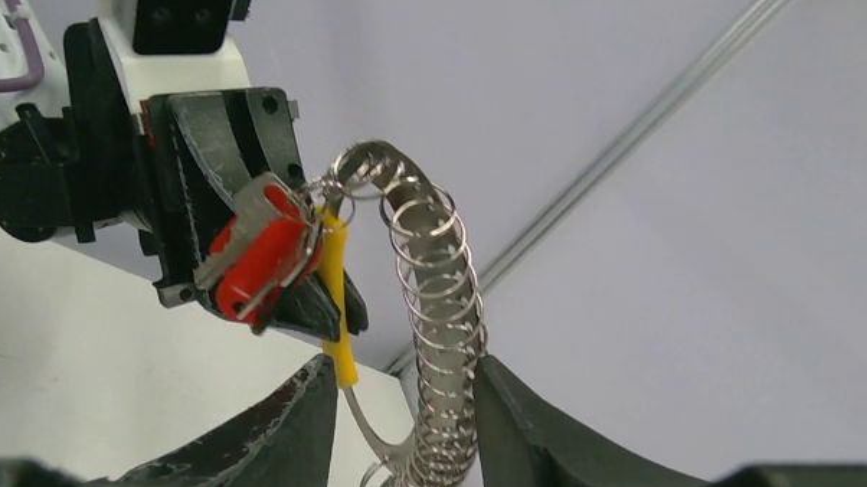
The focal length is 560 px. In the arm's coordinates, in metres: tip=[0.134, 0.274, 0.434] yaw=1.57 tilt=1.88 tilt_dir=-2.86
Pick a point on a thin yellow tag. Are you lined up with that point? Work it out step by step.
Thin yellow tag: pixel (333, 261)
Going straight down, the gripper lands: below the image
Gap right in the image ≈ -0.021 m
Gap up in the image ≈ 0.075 m
Image right, in the arm's axes = (cos(yaw), sin(yaw)) = (cos(1.57), sin(1.57)) = (0.001, 1.000)
Image up, in the arm's axes = (-sin(yaw), cos(yaw)) = (-1.000, 0.001)
Move = gap right * image right + gap up * image up = -0.021 * (0.001, 1.000) + 0.075 * (-1.000, 0.001) = (-0.075, -0.021) m
Target = tip + move = (0.134, 0.274) + (-0.075, -0.021) = (0.059, 0.253) m
Distance to move = sqrt((-0.075)^2 + (-0.021)^2) = 0.078 m
Lined up (within 0.02 m)? 0.078 >= 0.02, so no
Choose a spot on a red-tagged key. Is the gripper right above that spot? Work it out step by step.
Red-tagged key: pixel (258, 261)
Going straight down, the gripper lands: below the image
Gap right in the image ≈ -0.043 m
Gap up in the image ≈ 0.077 m
Image right, in the arm's axes = (cos(yaw), sin(yaw)) = (cos(1.57), sin(1.57)) = (0.001, 1.000)
Image up, in the arm's axes = (-sin(yaw), cos(yaw)) = (-1.000, 0.001)
Move = gap right * image right + gap up * image up = -0.043 * (0.001, 1.000) + 0.077 * (-1.000, 0.001) = (-0.077, -0.043) m
Target = tip + move = (0.134, 0.274) + (-0.077, -0.043) = (0.057, 0.231) m
Distance to move = sqrt((-0.077)^2 + (-0.043)^2) = 0.088 m
Lined up (within 0.02 m)? 0.088 >= 0.02, so no
